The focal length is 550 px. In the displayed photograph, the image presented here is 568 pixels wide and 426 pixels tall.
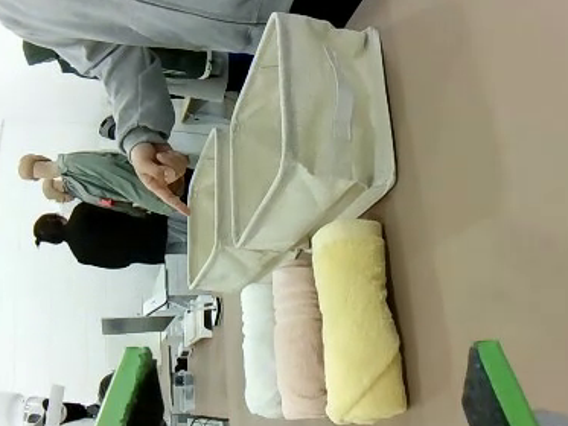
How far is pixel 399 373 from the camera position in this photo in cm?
53.2

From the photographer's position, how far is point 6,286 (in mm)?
4638

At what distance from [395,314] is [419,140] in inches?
7.29

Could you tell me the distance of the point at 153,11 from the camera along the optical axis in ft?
2.533

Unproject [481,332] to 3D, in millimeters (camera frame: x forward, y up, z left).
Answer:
(431, -100, -164)

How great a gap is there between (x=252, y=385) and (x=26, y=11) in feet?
2.234

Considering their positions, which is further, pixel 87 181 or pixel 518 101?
pixel 87 181

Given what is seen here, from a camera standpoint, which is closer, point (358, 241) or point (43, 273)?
point (358, 241)

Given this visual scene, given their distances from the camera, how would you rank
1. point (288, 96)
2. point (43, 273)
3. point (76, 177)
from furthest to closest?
point (43, 273) → point (76, 177) → point (288, 96)

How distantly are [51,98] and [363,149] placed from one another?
5.346m

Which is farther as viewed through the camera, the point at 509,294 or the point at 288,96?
the point at 288,96

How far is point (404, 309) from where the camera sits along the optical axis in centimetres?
55.6

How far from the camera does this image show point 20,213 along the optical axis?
16.375ft

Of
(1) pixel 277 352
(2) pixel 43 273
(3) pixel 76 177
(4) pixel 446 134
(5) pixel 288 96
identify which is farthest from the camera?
(2) pixel 43 273

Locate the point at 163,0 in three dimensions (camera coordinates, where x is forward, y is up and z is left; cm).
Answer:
(76.1, 31.2, 18.1)

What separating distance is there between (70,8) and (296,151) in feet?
1.528

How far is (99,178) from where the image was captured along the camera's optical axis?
9.381 ft

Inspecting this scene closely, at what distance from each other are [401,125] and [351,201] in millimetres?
103

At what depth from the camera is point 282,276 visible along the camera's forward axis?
2.432ft

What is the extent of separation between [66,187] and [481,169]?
2915mm

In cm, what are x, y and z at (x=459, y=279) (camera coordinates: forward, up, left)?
(47.1, -5.9, -15.5)

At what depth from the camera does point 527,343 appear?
0.378m

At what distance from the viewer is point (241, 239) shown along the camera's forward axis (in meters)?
0.748
